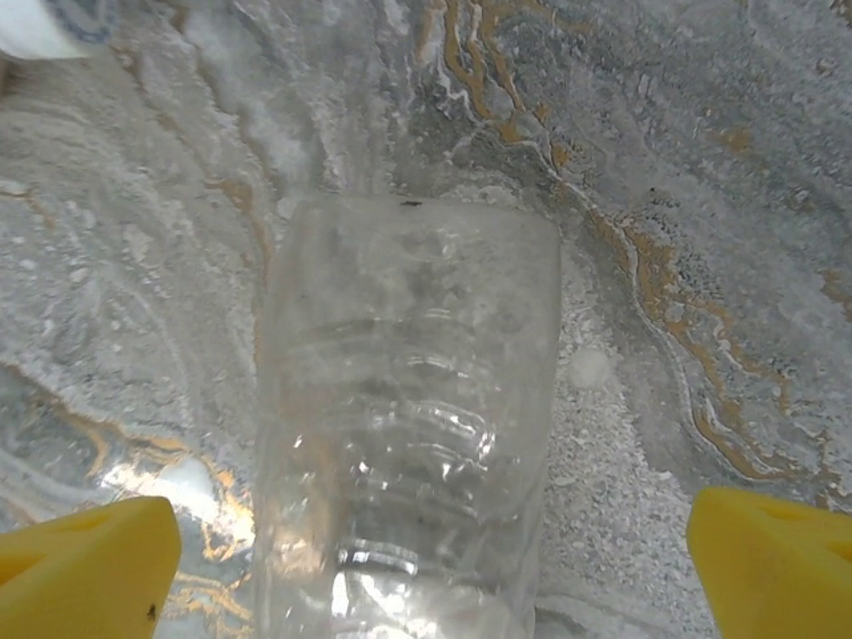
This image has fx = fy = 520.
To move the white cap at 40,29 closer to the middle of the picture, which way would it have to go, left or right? right
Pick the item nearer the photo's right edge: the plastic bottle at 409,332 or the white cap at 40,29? the plastic bottle
